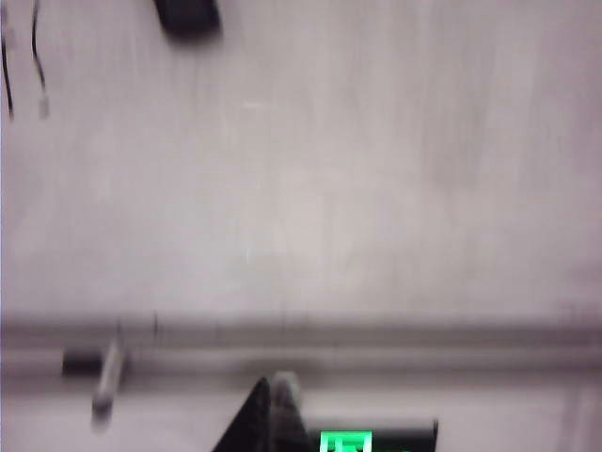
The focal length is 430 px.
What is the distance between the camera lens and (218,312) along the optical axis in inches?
18.14

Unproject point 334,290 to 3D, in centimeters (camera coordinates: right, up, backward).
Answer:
(3.0, -7.1, -46.2)

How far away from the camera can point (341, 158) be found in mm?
426

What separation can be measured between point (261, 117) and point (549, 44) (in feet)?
0.93

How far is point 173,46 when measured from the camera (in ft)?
1.28

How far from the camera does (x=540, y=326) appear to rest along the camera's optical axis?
0.49 metres

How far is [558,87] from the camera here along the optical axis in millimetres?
422

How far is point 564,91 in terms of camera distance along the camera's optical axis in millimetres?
423

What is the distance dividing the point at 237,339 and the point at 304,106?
0.26 m

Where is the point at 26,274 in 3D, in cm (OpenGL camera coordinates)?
(-28.6, -5.1, -43.9)

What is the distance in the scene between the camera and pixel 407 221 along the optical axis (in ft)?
1.47

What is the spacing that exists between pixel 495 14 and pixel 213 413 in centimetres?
50.4

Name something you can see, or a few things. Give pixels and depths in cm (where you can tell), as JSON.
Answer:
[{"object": "marker", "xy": [105, 381], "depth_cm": 36.1}, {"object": "black eraser", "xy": [188, 14]}, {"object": "whiteboard", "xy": [330, 188], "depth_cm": 43.4}, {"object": "silver ledge", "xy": [375, 344], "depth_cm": 47.6}]

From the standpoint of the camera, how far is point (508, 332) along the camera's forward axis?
48.7cm

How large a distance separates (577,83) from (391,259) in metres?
0.25
